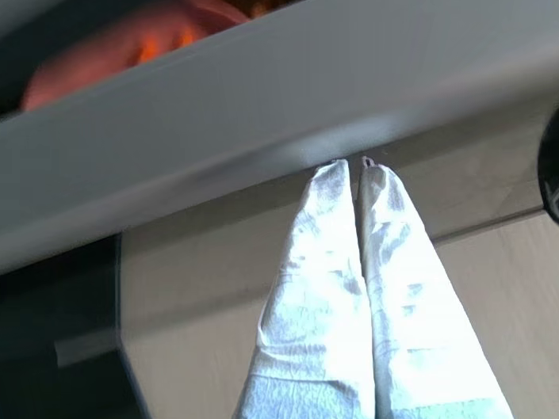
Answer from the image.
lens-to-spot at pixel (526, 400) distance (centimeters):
33.1
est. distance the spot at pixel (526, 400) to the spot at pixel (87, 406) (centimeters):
32.4
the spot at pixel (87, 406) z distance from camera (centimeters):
40.4
